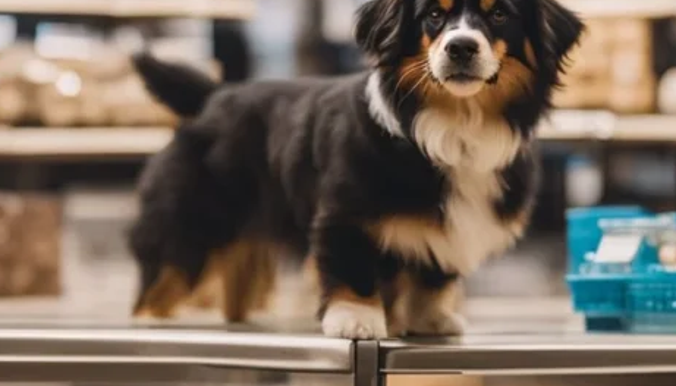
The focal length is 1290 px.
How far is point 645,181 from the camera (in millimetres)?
5243

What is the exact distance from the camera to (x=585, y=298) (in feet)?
7.51

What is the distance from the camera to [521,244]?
5018 mm

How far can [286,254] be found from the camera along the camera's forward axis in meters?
2.51

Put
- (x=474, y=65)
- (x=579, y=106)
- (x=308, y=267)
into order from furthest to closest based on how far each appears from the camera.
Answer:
(x=579, y=106) > (x=308, y=267) > (x=474, y=65)

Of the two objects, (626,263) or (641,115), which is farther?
(641,115)

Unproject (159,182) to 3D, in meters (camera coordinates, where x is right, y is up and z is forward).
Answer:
(-0.35, 0.02, 2.52)

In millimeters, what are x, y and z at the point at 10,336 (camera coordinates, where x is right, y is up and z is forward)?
(-513, -225, 2023)

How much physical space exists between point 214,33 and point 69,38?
0.84 meters

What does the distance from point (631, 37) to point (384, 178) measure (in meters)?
2.87

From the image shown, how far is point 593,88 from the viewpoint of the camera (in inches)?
185

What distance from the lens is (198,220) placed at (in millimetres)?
2491

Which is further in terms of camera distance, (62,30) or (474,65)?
(62,30)

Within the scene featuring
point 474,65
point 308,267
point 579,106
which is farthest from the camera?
point 579,106

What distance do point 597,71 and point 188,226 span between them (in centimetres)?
258

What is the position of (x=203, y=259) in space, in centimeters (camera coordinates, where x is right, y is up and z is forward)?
(-26, -13, 251)

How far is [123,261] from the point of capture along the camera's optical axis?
458 centimetres

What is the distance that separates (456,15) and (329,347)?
554 millimetres

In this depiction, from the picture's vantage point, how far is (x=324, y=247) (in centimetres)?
210

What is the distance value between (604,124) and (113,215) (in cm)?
181

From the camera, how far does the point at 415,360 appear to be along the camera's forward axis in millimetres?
1956

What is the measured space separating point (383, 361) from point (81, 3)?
3.11 m
